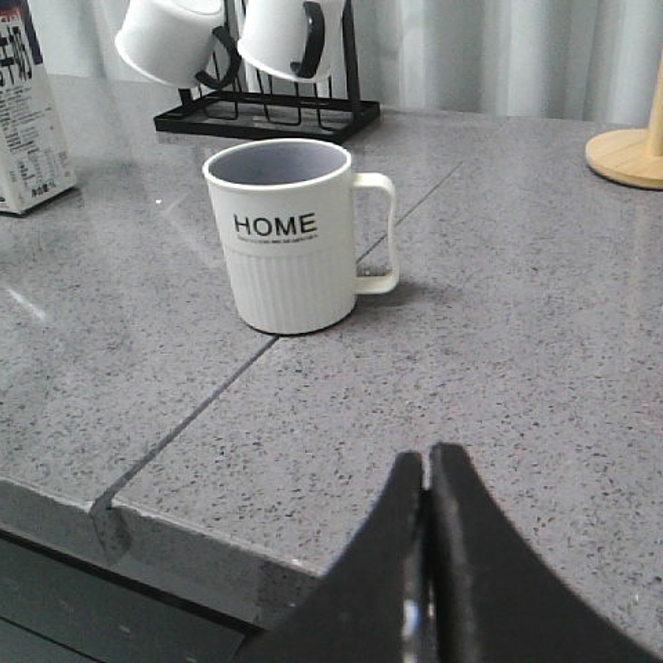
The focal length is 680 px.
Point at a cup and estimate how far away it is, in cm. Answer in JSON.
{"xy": [281, 194], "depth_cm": 35.7}
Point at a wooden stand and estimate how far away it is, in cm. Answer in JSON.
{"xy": [655, 158], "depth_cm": 62.0}
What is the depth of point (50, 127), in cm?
58.1
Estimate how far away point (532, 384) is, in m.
0.365
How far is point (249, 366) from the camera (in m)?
0.383
